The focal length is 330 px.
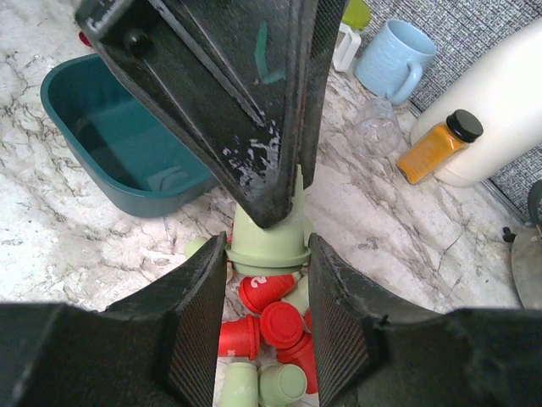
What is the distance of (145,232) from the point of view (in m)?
0.31

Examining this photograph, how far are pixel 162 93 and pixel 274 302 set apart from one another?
8.32 inches

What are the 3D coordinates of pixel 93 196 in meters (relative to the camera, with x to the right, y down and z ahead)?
(-0.167, -0.008, 0.309)

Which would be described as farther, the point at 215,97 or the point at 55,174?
the point at 55,174

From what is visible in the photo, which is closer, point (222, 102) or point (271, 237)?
point (222, 102)

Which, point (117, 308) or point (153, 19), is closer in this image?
point (117, 308)

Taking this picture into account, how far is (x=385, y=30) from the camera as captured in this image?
19.07 inches

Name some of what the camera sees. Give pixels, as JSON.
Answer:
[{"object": "storage basket", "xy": [111, 170]}]

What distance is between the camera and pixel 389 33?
477 millimetres

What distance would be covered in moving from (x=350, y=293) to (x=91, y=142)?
0.33 meters

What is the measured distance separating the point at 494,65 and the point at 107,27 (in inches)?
17.62

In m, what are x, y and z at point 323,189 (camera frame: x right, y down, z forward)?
(0.062, -0.019, 0.409)

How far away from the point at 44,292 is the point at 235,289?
0.505 ft

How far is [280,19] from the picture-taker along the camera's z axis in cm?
9.2

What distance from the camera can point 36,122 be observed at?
0.33 meters

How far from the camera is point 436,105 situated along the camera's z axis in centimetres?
47.1

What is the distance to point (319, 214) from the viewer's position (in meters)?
0.39

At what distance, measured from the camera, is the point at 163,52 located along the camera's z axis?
0.10 m
